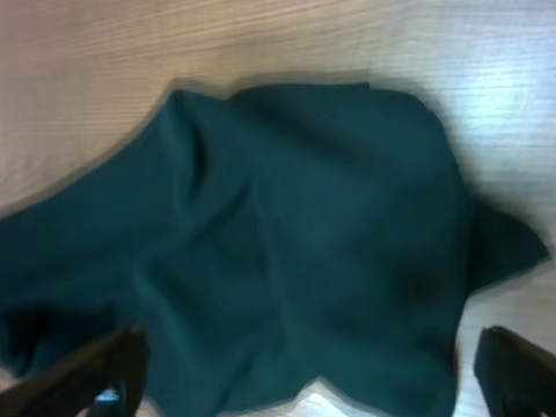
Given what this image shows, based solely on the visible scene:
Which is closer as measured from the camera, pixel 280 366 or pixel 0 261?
pixel 280 366

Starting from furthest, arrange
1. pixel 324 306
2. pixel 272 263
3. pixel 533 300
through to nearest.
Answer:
pixel 272 263
pixel 324 306
pixel 533 300

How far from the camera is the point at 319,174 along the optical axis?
23.9 centimetres

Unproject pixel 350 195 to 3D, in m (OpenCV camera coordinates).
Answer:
(0.046, -0.008, 0.231)

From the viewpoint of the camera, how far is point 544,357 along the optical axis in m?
0.068

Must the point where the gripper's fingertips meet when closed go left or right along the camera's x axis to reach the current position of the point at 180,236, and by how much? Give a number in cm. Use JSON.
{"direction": "left", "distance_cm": 8.5}

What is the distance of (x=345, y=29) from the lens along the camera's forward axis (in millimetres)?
231

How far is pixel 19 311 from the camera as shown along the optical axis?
0.423 meters

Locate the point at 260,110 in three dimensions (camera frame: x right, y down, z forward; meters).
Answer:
(-0.012, -0.068, 0.263)

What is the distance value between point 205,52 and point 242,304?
19.2 centimetres

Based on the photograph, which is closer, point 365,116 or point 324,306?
point 365,116

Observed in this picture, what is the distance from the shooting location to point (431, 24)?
206 mm

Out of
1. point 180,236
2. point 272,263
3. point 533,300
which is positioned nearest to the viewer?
point 533,300

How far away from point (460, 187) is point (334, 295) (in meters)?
0.105

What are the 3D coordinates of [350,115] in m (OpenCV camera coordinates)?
(0.046, -0.059, 0.232)

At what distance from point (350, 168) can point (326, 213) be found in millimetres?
33

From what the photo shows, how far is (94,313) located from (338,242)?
271mm

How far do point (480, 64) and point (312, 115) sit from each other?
0.337 feet

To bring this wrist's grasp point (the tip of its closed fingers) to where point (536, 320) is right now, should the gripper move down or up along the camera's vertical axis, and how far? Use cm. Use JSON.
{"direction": "down", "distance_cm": 2.8}

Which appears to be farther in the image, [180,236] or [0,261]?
[0,261]

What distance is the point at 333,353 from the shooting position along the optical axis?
0.249 meters

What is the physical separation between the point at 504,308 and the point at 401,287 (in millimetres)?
58

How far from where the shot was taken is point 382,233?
22.6cm

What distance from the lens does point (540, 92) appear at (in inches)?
7.21

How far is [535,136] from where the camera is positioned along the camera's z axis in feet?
0.611

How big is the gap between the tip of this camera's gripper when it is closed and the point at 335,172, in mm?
153

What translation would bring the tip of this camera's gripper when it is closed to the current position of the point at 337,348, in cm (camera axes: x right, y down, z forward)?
(3.1, 5.8, 15.1)
